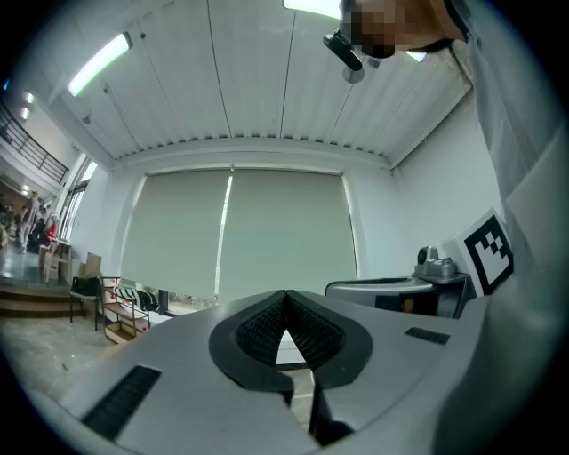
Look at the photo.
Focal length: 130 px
camera to point (344, 227) distance pls
Report lengths in feet.
6.3 ft.
What's the z-distance of point (163, 179) from the camera (feet)?
6.3 ft.
Farther one, point (247, 128) or point (312, 155)?
Point (312, 155).
Depth of point (195, 191) from the viewer (feet)?
6.2 ft.
distance from point (247, 128) to point (344, 227) (feet)?
7.0 ft.
distance from camera to point (218, 168) (feet)?
6.7 ft.
Estimate the real-world distance between point (222, 160) and point (218, 168). Report lengths in feet.
0.6 ft.
